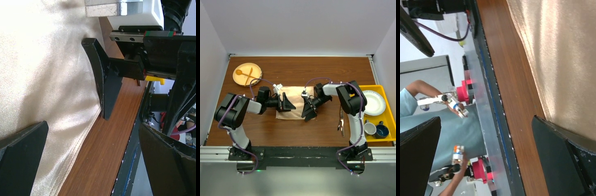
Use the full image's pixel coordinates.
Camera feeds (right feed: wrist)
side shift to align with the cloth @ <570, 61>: 0.05 m to the right.
